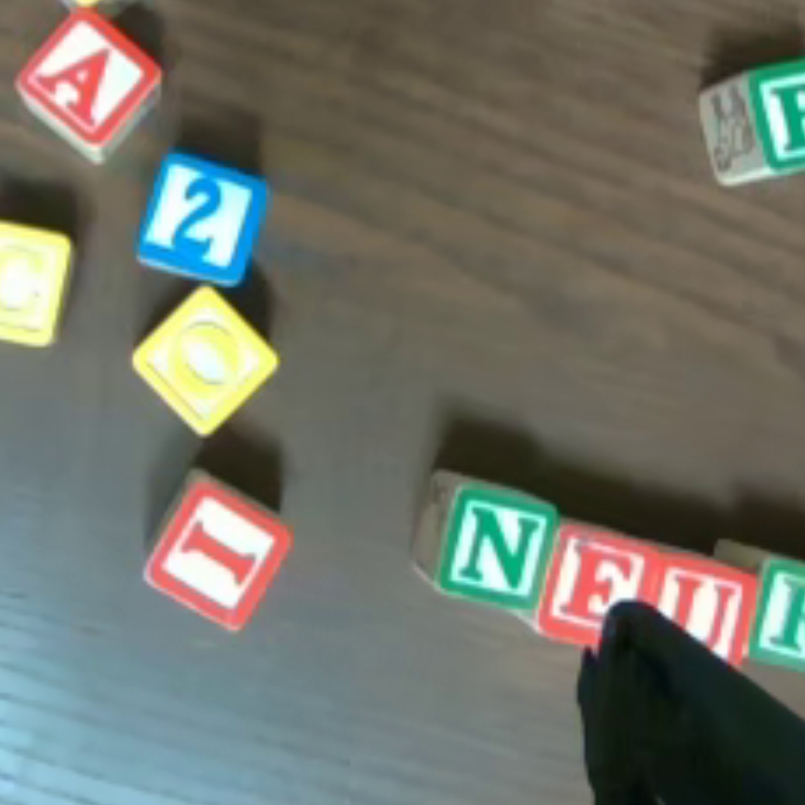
**camera to the yellow-faced block at pixel (x=204, y=358) distance pls
No need to be exact.**
About 12 inches

**Planning a pinch grasp: is the yellow-faced block at pixel (x=204, y=358) narrower than the 3 inches finger gap?**
Yes

